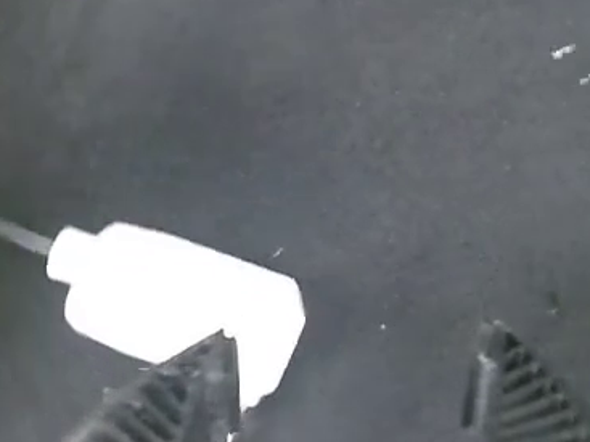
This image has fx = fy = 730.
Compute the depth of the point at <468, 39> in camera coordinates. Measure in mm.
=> It's 163 mm away.
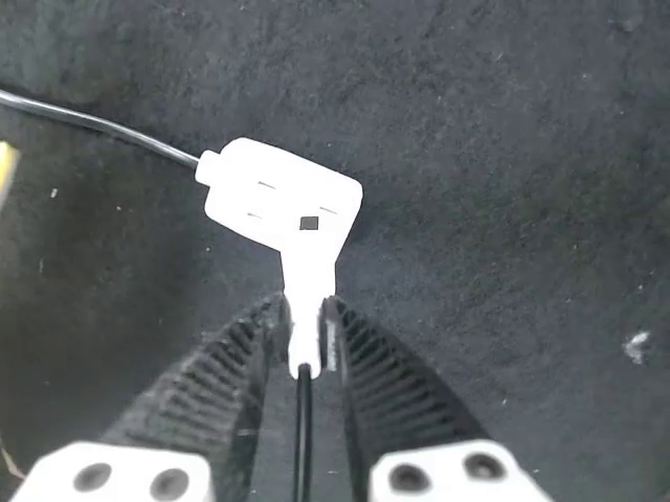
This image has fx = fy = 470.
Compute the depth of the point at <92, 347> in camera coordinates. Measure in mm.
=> It's 204 mm away.
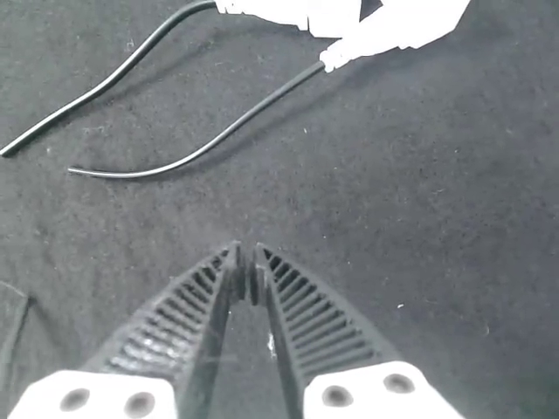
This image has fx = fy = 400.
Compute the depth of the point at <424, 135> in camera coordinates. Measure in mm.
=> It's 164 mm away.
